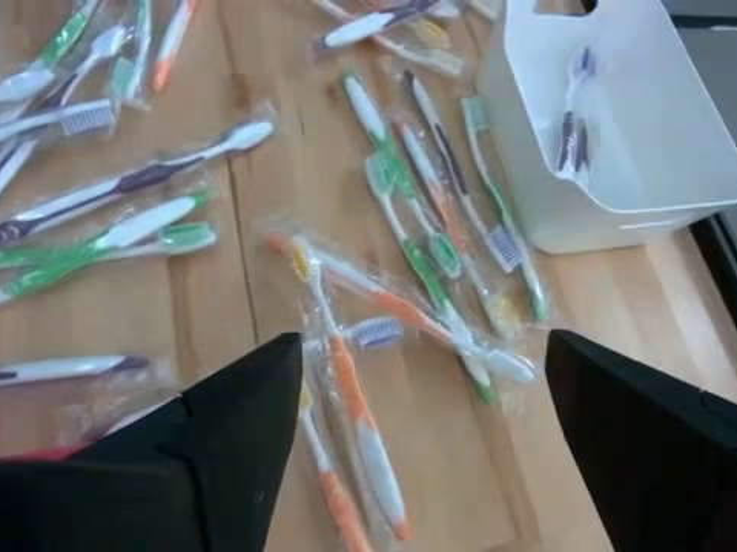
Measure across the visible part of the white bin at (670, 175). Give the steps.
Physical span ≈ 15.4 cm
Edges: (498, 147), (699, 80)
Span in the image = √((699 − 498)² + (147 − 80)²) = 212 px
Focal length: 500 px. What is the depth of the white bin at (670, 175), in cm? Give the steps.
Distance = focal length × physical span / span in the image = 500 × 15.4 / 212 = 36.3 cm
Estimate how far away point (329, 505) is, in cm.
26.6
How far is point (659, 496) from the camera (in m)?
0.07
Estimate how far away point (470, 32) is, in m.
0.43
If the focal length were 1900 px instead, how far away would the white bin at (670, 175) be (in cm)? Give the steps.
Distance = focal length × physical span / span in the image = 1900 × 15.4 / 212 = 138.0 cm
